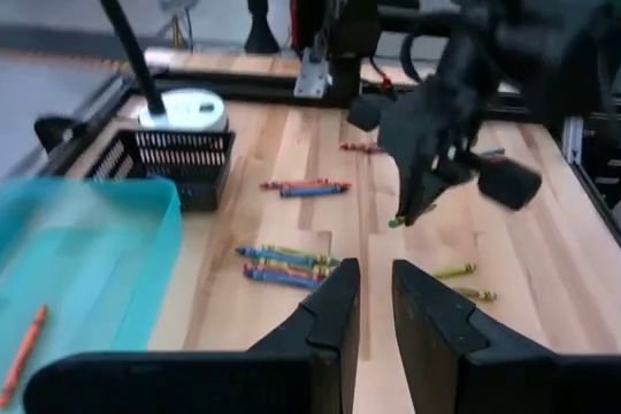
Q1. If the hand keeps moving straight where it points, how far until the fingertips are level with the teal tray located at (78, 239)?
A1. around 0.285 m

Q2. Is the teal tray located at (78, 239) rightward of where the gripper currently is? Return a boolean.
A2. false

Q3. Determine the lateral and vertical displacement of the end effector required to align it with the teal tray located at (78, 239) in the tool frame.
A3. left by 0.312 m, then down by 0.119 m

